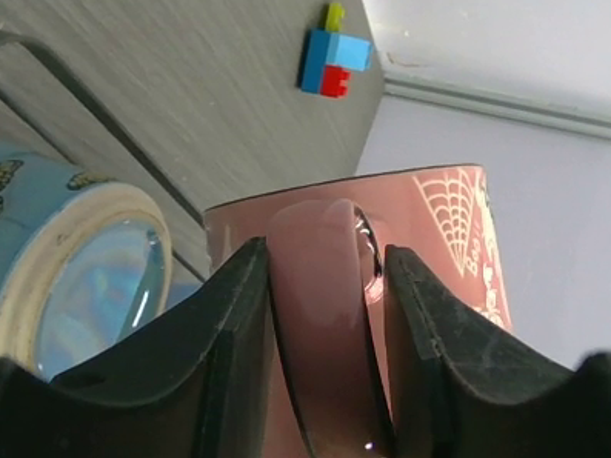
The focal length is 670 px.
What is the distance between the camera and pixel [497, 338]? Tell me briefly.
It's about 89mm away.
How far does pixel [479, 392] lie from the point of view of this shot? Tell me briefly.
Estimated at 63mm.
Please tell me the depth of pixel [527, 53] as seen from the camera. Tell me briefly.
About 825mm.
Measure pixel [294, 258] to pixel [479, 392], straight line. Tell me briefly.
Approximately 70mm.
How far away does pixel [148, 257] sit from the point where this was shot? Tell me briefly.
Around 243mm.
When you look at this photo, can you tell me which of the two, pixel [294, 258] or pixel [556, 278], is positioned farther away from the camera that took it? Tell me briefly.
Pixel [556, 278], it's more distant.
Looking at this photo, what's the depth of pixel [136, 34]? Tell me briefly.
Somewhere near 423mm.
